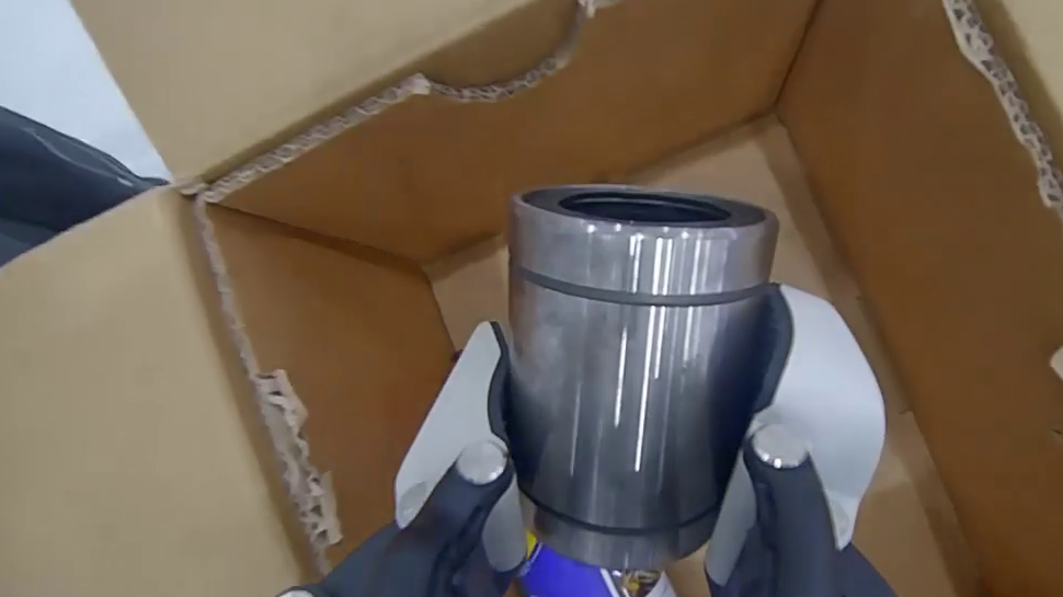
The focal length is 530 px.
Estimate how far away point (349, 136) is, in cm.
16.1
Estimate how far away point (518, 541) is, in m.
0.09
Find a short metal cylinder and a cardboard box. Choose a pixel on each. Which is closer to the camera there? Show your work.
Short metal cylinder: pixel (639, 364), depth: about 8.4 cm
Cardboard box: pixel (911, 208), depth: about 19.7 cm
Compare the depths: 8.4 < 19.7
Closer: short metal cylinder
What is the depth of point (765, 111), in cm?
27.5
